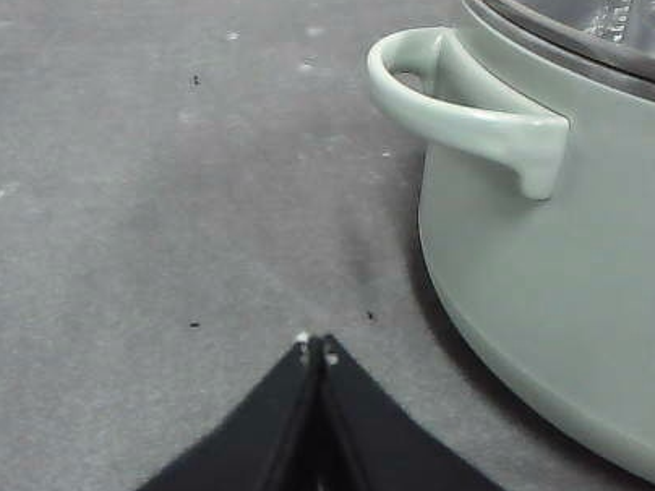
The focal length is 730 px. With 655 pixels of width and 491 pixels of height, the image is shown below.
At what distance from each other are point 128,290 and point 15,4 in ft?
1.33

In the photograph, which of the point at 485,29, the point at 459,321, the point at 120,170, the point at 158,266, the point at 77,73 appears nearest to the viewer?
the point at 485,29

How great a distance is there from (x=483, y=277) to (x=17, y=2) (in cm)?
53.1

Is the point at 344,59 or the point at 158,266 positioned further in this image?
the point at 344,59

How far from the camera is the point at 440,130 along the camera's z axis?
0.19m

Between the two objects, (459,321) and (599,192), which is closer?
(599,192)

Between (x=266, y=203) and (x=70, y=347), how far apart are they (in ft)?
0.41

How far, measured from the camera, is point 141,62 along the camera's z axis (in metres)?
0.51

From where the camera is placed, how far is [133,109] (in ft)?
1.49

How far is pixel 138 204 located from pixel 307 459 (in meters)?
0.28

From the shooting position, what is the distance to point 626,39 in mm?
326

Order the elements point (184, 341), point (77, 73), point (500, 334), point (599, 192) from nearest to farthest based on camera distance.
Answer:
point (599, 192) → point (500, 334) → point (184, 341) → point (77, 73)

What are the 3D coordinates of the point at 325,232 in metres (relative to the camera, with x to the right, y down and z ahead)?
(-0.001, -0.006, 0.352)

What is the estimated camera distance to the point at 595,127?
0.603 feet

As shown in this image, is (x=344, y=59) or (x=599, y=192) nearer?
(x=599, y=192)

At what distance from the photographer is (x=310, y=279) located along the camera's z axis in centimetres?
32.4

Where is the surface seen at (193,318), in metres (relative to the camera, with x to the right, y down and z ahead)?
(-0.055, 0.030, 0.304)

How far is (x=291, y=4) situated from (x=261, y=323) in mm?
391

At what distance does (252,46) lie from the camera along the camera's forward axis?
1.762ft

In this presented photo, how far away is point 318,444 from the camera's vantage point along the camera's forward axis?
11.4 centimetres

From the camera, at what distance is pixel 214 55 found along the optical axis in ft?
1.71

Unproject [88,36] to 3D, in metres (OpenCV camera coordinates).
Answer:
(-0.181, -0.159, 0.550)

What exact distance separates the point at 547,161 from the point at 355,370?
0.343ft
